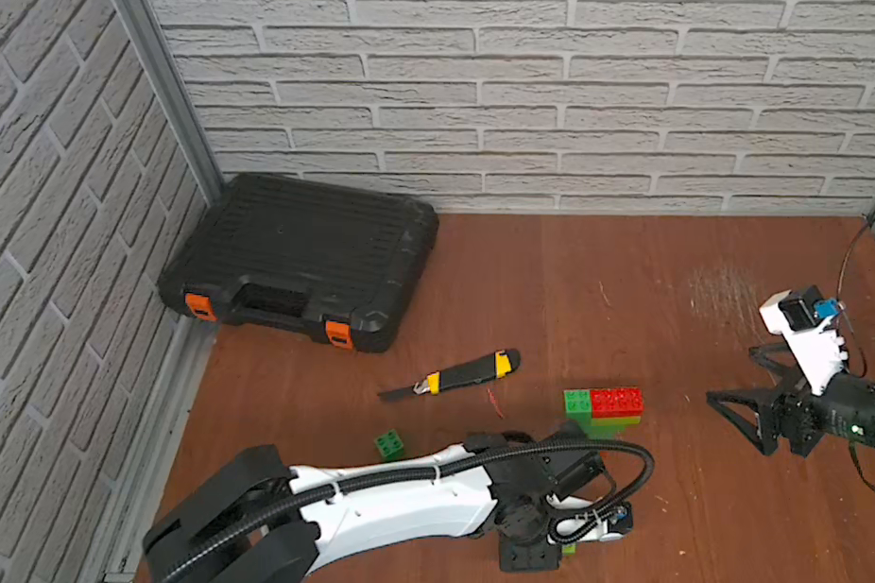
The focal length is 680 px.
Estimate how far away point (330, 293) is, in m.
1.017
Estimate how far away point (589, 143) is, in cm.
115.2
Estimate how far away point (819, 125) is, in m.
1.127
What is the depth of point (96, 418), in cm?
90.0
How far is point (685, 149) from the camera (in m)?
1.172
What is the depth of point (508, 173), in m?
1.207
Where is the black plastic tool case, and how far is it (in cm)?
(350, 267), 105.7 cm
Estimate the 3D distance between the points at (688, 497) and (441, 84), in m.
0.707
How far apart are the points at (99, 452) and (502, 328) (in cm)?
58.1
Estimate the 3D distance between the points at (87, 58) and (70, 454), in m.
0.498
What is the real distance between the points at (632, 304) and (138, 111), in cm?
79.6
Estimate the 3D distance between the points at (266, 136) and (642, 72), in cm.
62.4
